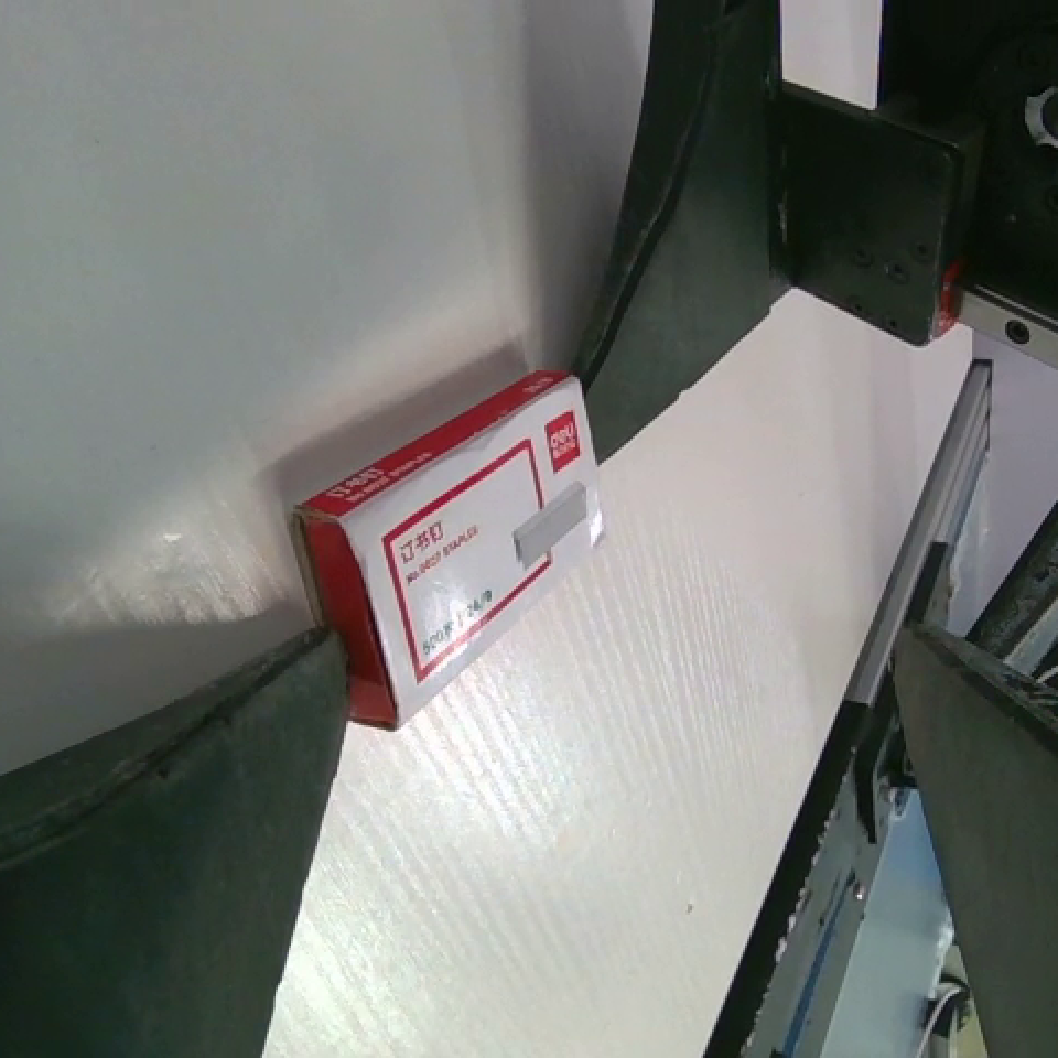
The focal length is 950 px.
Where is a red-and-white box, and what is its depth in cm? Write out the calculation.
Pixel: (450, 530)
Endpoints: (406, 446), (508, 627)
Size in the image = sqrt((508 - 406)**2 + (627 - 446)**2) = 208 px
Actual size ~ 3.8 cm
Depth = focal length * actual size / size in the image = 950 * 3.8 / 208 = 17.4 cm
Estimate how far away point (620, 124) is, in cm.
21.6
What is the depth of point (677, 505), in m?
0.268
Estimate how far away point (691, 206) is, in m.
0.191
